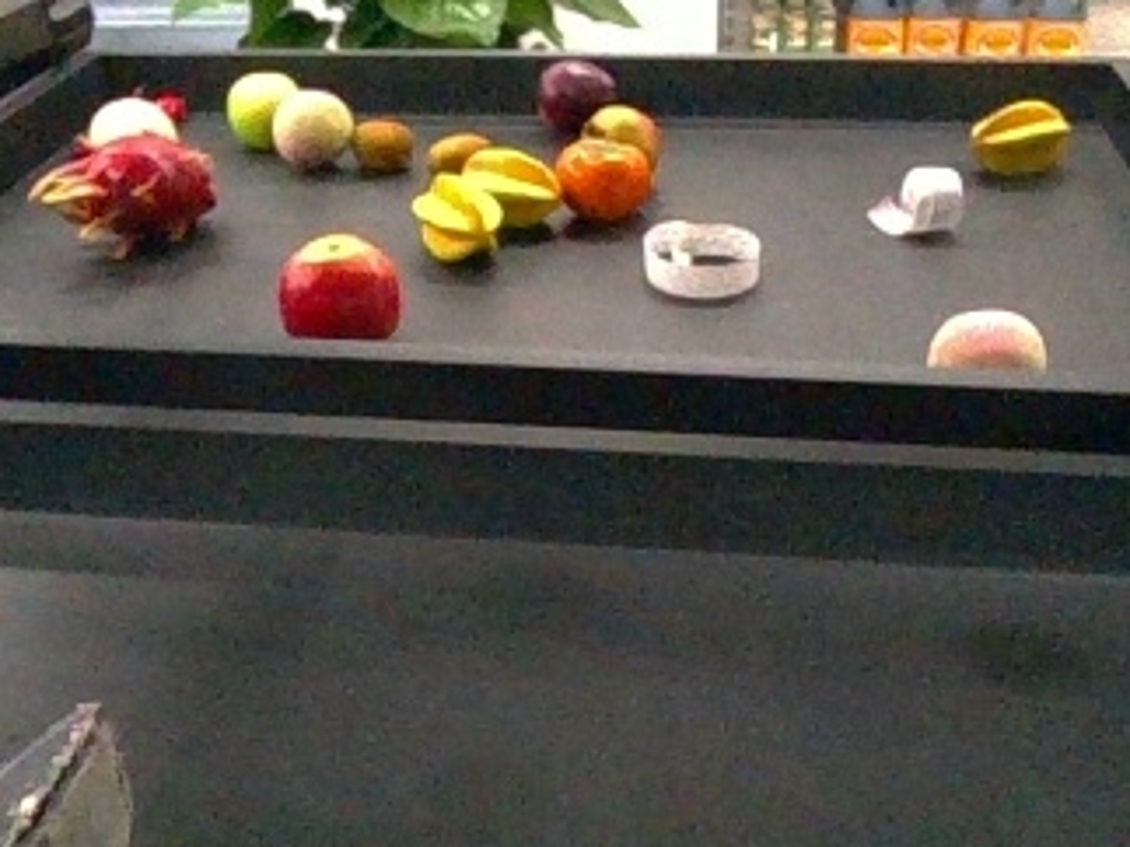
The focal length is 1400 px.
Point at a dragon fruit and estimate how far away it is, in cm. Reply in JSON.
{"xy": [138, 197], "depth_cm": 119.7}
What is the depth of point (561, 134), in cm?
148.4
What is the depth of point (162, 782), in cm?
68.2
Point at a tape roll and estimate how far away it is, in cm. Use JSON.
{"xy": [701, 257], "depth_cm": 116.0}
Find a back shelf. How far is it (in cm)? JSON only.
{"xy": [1114, 288], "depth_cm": 113.1}
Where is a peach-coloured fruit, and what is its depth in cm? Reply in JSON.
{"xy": [991, 344], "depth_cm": 96.3}
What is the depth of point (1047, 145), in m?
1.327
